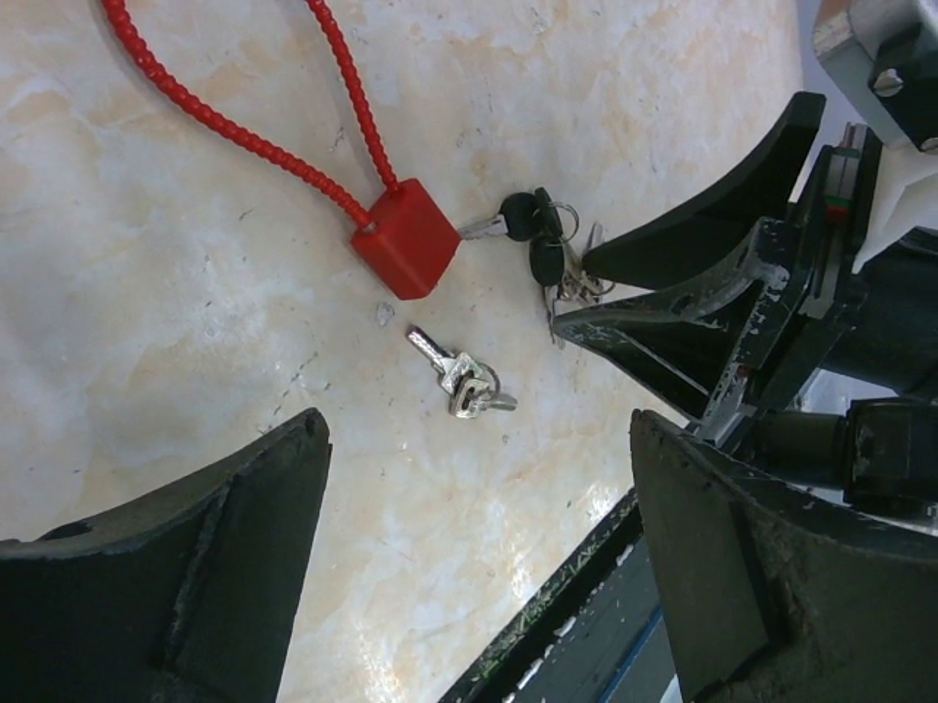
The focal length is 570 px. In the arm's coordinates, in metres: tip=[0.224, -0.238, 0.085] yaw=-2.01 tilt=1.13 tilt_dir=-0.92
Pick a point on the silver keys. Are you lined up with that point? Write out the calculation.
Silver keys: pixel (462, 381)
Spot straight below the gripper: (333, 414)
Offset right in the picture ≈ 0.059 m
Offset up in the picture ≈ 0.012 m
Picture right, in the arm's axes = (cos(yaw), sin(yaw)) = (cos(-2.01), sin(-2.01)) = (-0.425, -0.905)
Picture up, in the arm's axes = (-sin(yaw), cos(yaw)) = (0.905, -0.425)
Move = offset right * picture right + offset up * picture up = 0.059 * (-0.425, -0.905) + 0.012 * (0.905, -0.425) = (-0.014, -0.058) m
New position = tip + move = (0.224, -0.238) + (-0.014, -0.058) = (0.210, -0.296) m
Length of the move = sqrt((-0.014)^2 + (-0.058)^2) = 0.060 m
Lined up (within 0.02 m)? 0.060 >= 0.02, so no
